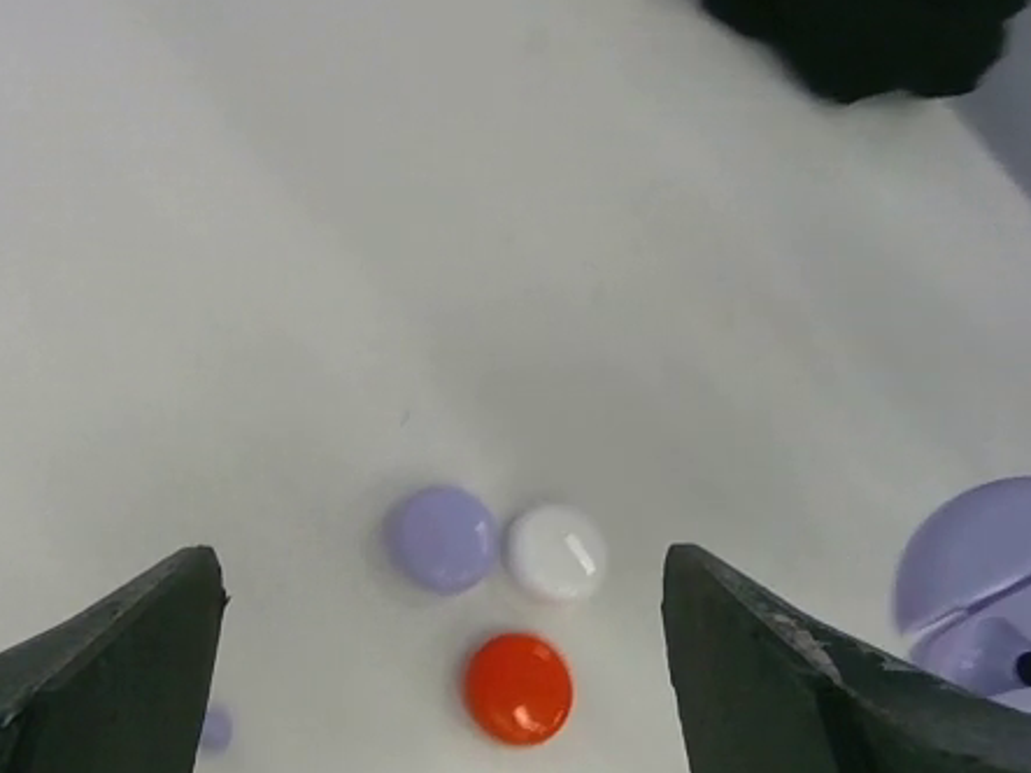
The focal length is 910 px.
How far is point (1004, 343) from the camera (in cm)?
59.1
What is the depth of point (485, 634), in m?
0.414
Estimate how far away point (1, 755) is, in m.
0.076
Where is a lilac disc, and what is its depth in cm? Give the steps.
Position in the image: (441, 529)
Endpoints: (406, 500), (483, 577)
Size in the image = √((483 - 406)² + (577 - 500)²) = 109 px
Actual size ≈ 4.9 cm
Distance from the camera = focal length × actual size / size in the image = 910 × 4.9 / 109 = 40.9 cm
